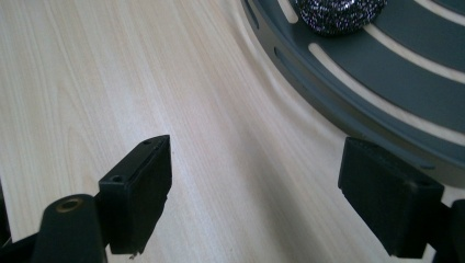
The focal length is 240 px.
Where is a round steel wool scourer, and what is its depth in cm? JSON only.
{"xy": [335, 18], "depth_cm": 15.6}
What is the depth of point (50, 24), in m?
0.217
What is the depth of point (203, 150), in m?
0.172
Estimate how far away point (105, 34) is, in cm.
20.6
